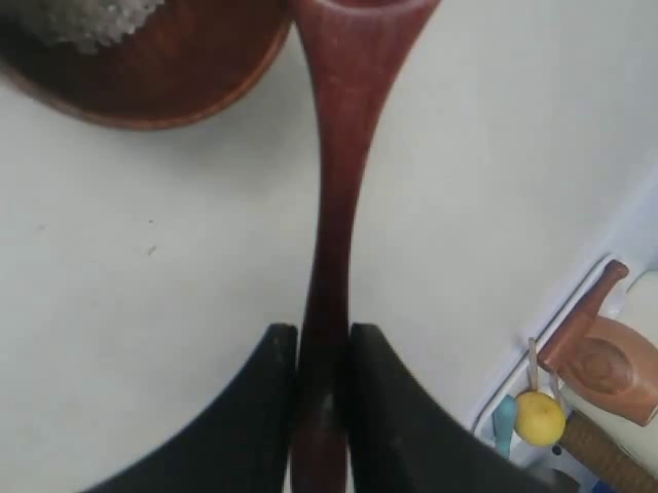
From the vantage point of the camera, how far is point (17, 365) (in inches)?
7.62

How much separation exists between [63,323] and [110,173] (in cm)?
6.3

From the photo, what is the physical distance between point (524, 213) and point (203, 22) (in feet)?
1.13

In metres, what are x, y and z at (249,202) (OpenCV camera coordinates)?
(-0.035, -0.010, 0.229)

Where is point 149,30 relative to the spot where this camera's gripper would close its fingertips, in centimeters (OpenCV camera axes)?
(-4.9, -8.7, 2.3)

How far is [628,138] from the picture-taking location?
1.585 feet

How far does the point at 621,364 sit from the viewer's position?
23.53 inches

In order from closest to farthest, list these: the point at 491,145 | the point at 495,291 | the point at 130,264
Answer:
the point at 130,264, the point at 491,145, the point at 495,291

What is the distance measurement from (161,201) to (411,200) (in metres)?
0.16

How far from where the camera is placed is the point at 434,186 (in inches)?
12.42

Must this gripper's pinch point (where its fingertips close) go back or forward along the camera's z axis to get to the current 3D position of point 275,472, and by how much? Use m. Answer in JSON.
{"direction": "back", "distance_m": 0.045}

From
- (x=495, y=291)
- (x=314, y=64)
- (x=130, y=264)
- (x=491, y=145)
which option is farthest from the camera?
(x=495, y=291)

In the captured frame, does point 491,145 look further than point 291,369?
Yes

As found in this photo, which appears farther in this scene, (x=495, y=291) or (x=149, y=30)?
(x=495, y=291)

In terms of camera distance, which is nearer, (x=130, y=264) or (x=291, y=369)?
(x=291, y=369)

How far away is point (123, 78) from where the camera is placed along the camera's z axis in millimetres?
129

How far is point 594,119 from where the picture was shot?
1.371ft

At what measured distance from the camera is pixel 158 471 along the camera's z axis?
0.06 metres

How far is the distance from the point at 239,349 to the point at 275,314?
2.6 cm

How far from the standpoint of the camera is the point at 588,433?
2.986 ft

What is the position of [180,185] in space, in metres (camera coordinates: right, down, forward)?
(-0.059, -0.016, 0.203)

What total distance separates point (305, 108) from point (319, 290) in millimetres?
140

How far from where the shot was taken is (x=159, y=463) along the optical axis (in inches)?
2.53

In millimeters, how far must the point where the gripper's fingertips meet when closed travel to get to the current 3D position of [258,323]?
153

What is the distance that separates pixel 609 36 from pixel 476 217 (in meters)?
0.17

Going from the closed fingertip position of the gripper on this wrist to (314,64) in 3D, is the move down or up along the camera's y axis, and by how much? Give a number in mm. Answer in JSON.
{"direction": "up", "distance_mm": 61}

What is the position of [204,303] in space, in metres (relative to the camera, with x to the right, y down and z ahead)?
(-0.058, 0.037, 0.238)
